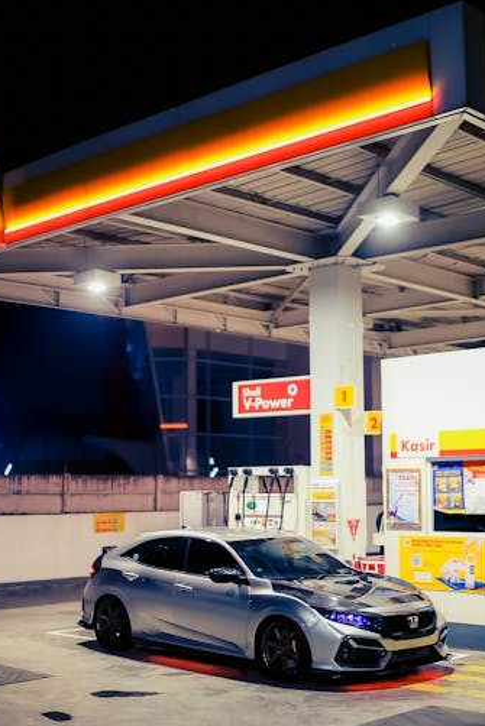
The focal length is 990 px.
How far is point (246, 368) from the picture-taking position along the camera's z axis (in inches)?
1871

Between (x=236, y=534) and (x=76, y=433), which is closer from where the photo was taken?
(x=236, y=534)

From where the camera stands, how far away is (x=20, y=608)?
1696 centimetres

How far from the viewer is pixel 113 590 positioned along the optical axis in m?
12.2

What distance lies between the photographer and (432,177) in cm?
1375

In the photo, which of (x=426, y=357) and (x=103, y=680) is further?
(x=426, y=357)

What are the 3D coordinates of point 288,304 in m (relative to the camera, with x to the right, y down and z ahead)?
(1.09, -1.38, 23.27)

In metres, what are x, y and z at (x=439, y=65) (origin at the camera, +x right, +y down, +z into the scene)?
(1.80, -2.72, 9.05)

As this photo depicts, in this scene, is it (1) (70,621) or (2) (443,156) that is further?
(1) (70,621)

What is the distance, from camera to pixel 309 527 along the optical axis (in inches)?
622

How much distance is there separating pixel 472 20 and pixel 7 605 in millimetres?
12759

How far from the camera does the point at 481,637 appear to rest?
12.2 m

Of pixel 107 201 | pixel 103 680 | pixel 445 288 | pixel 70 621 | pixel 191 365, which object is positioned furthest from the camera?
pixel 191 365

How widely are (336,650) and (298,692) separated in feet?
1.96

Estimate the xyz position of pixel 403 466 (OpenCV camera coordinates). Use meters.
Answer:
(2.20, 1.42, 13.44)

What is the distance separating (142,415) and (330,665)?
35974 mm

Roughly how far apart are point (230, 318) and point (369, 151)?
11.6 m

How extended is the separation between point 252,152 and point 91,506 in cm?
1262

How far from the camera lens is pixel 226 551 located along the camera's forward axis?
11.3 metres

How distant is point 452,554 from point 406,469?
1355 millimetres

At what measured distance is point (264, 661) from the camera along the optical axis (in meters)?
10.4

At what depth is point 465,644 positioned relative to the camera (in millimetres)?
12389

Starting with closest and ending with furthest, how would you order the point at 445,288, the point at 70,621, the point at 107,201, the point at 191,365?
1. the point at 107,201
2. the point at 70,621
3. the point at 445,288
4. the point at 191,365
